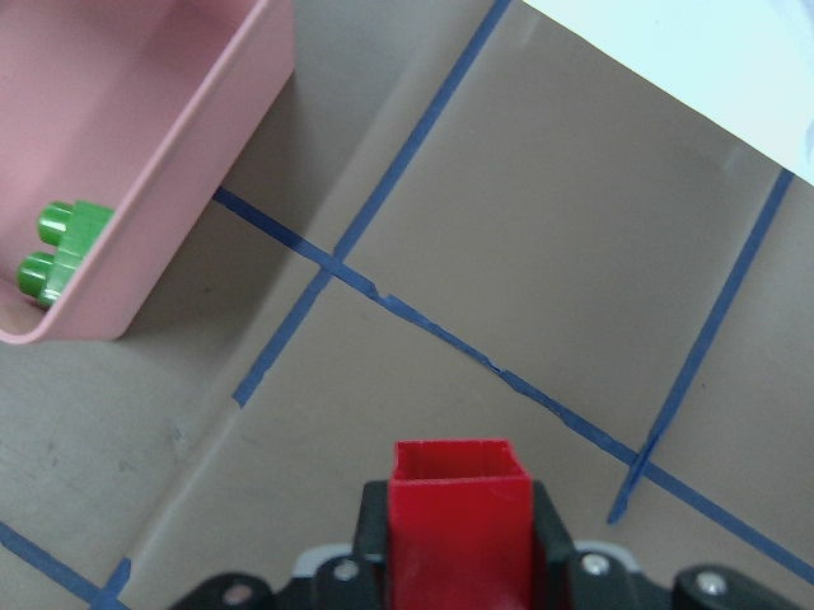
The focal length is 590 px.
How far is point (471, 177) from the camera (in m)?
0.415
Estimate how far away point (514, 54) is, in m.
0.436
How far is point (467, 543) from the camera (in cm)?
12.5
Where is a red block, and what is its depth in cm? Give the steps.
Location: (459, 494)
Edge pixels: (388, 524), (532, 524)
Span in pixels = 532 - 388 = 144 px
True span ≈ 3.1 cm
Depth = focal length · true span / span in pixels = 590 · 3.1 / 144 = 12.7 cm
